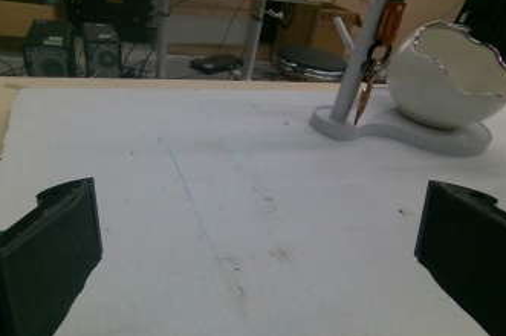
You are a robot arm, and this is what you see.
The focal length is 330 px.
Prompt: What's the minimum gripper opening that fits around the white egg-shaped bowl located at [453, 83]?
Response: about 126 mm

